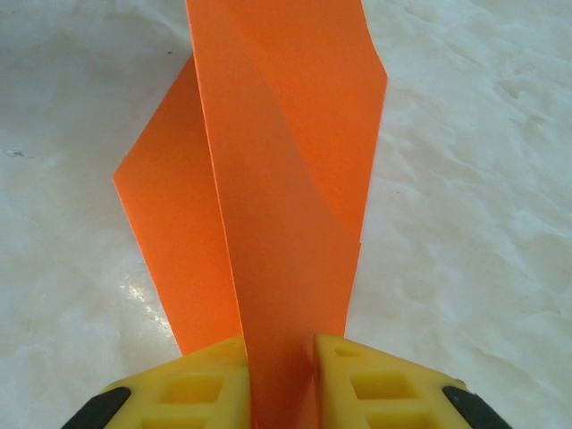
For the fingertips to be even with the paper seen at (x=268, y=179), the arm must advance 1.9 cm.
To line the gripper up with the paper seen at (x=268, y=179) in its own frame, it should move 0.5 cm left and 4.1 cm up.
